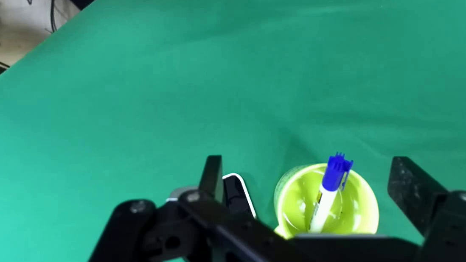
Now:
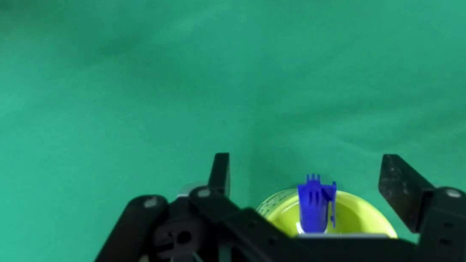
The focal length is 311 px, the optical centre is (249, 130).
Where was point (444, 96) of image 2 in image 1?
[450, 129]
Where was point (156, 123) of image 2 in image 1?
[231, 93]
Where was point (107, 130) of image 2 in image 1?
[196, 89]
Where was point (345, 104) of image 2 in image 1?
[372, 115]
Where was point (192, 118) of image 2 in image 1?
[257, 96]
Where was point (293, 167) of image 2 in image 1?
[320, 150]
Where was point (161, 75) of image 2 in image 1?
[242, 59]
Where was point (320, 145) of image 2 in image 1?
[344, 140]
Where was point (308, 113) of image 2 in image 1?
[342, 115]
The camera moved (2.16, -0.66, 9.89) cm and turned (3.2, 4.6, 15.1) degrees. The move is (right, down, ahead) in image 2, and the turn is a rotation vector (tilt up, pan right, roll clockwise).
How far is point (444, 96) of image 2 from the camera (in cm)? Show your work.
Same point in image 1: (450, 129)
Lens distortion: small
With the camera's turn undone = (450, 129) rotated by (-3.2, -4.6, -15.1) degrees = (411, 99)
Parallax in x = 411 − 444 = -33 px
Pixels from centre = 411 − 249 = 162 px
Depth = (focal length × move right − pixels from centre × move ahead) ÷ parallax = (311 × 2.16 − 162 × 9.89) ÷ (-33) = (671.76 − 1602.18) ÷ (-33) = -930.42 ÷ (-33) = 28.2 cm
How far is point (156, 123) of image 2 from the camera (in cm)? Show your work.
Same point in image 1: (231, 93)
Lens distortion: small
With the camera's turn undone = (231, 93) rotated by (-3.2, -4.6, -15.1) degrees = (199, 119)
Parallax in x = 199 − 156 = 43 px
Pixels from centre = 199 − 249 = -50 px
Depth = (focal length × move right − pixels from centre × move ahead) ÷ parallax = (311 × 2.16 − (-50) × 9.89) ÷ 43 = (671.76 − (-494.5)) ÷ 43 = 1166.26 ÷ 43 = 27.1 cm
